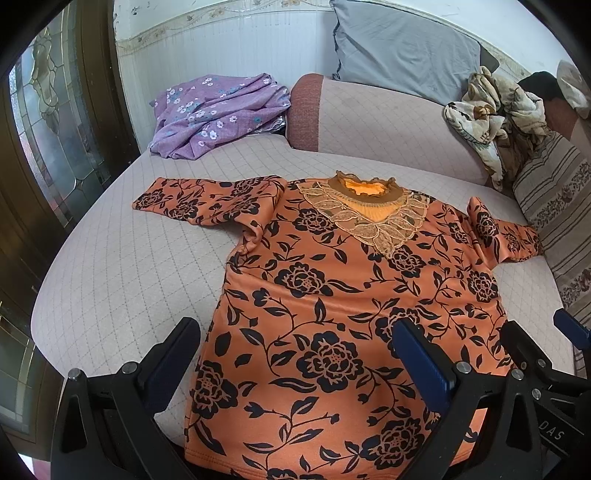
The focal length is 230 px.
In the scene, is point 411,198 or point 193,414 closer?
point 193,414

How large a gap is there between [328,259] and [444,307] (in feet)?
0.63

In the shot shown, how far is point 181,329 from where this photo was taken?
0.298 ft

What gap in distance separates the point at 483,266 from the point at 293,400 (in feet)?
1.25

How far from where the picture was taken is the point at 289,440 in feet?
0.58

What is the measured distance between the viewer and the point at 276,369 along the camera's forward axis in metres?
0.23

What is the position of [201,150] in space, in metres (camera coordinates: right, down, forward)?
(-0.260, -0.268, 0.532)

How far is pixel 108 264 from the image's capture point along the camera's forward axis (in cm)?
29.5

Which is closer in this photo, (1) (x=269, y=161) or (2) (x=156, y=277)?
(2) (x=156, y=277)

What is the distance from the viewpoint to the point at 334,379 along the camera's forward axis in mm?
223

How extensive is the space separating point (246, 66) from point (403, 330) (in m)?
0.87

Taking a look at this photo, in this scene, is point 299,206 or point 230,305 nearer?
point 230,305

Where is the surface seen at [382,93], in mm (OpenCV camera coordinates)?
(241, -450, 506)

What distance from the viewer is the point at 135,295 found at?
0.882ft

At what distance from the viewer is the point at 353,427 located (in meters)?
0.18

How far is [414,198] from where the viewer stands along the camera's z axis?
0.42 metres

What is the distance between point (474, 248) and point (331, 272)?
297 millimetres
